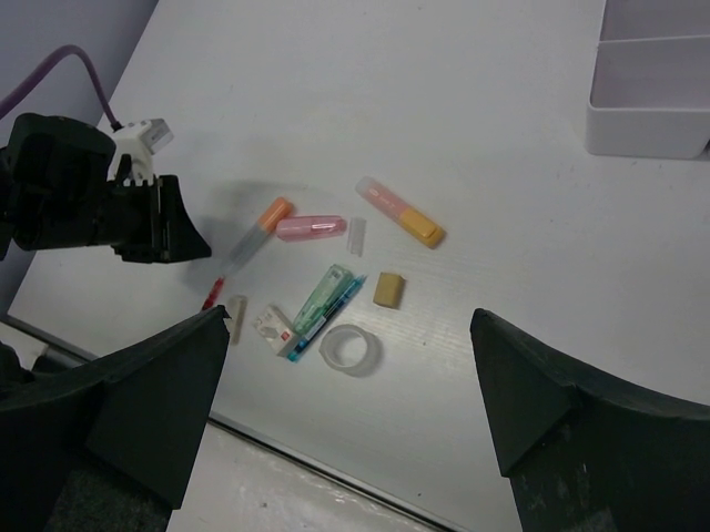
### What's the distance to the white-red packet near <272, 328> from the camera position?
47.1 cm.

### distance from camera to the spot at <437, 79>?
50.5 cm.

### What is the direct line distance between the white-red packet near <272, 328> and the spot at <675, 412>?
43.6 cm.

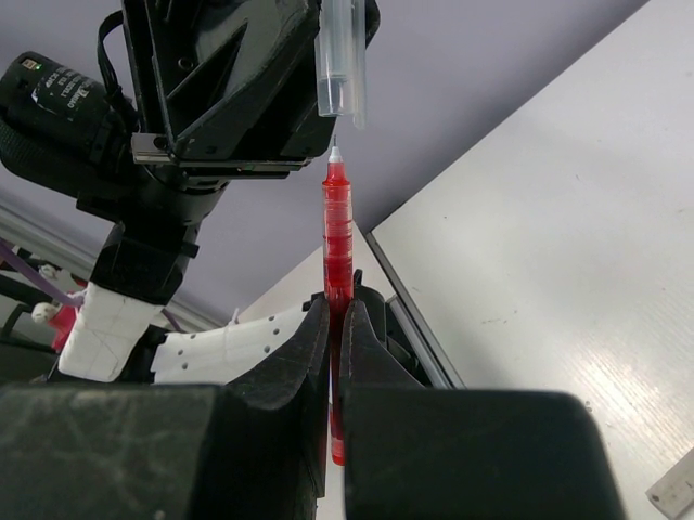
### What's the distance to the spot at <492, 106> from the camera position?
66.1 cm.

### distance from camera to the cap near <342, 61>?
12.0 cm.

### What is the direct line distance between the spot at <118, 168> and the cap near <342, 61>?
18.1 cm.

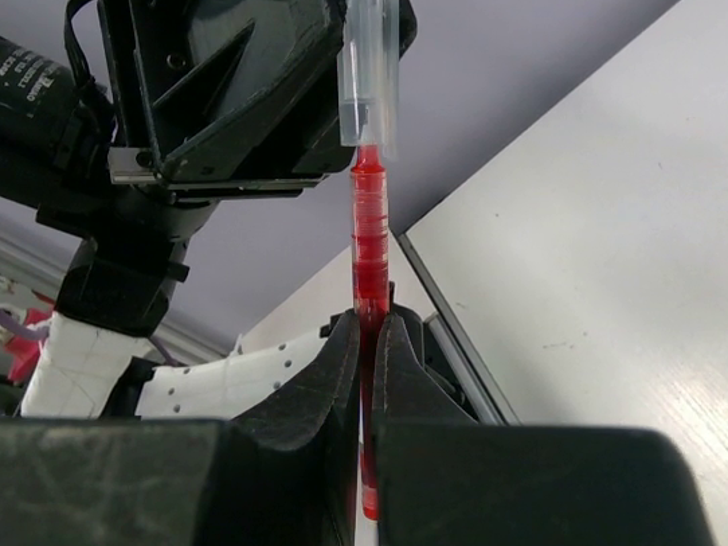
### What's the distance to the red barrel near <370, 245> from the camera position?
13.7 cm.

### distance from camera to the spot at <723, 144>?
45.1 cm.

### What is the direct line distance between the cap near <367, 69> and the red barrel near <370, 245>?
4.3 cm.

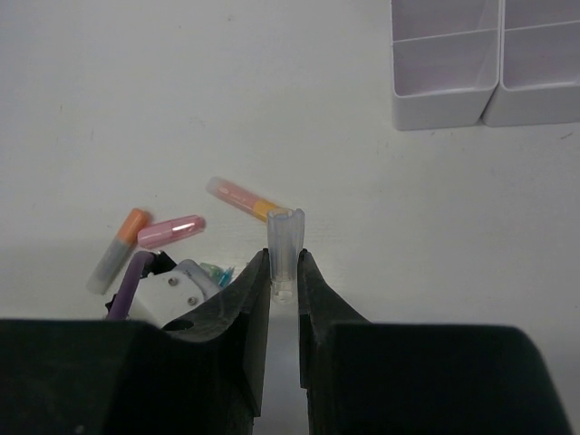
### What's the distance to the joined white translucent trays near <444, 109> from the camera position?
35.9 cm.

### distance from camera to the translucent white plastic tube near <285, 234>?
13.8 cm.

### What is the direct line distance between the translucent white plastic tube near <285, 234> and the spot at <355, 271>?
25.4 cm.

